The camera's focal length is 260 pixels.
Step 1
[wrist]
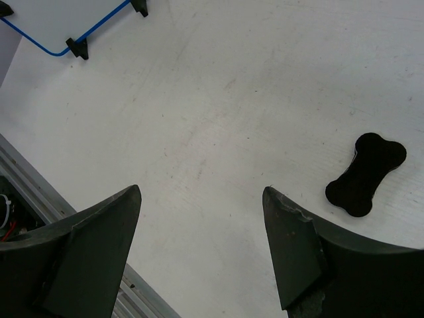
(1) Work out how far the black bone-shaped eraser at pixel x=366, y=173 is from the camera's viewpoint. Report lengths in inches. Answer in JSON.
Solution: {"value_in": 8.7}
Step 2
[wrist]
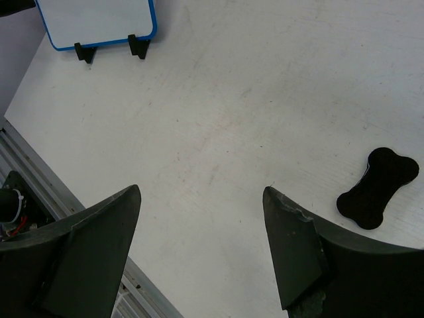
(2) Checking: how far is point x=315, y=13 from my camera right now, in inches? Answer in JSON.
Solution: {"value_in": 12.1}
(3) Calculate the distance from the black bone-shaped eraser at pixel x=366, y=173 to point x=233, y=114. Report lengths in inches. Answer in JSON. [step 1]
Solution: {"value_in": 6.2}
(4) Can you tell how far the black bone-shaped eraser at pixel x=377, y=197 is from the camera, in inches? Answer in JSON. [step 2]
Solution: {"value_in": 8.8}
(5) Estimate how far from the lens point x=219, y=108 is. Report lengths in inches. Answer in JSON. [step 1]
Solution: {"value_in": 12.8}
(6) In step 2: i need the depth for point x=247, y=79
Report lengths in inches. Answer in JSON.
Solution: {"value_in": 13.2}
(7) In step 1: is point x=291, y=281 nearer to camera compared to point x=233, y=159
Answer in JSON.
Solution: {"value": true}
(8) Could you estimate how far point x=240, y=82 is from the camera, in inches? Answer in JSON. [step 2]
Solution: {"value_in": 13.3}
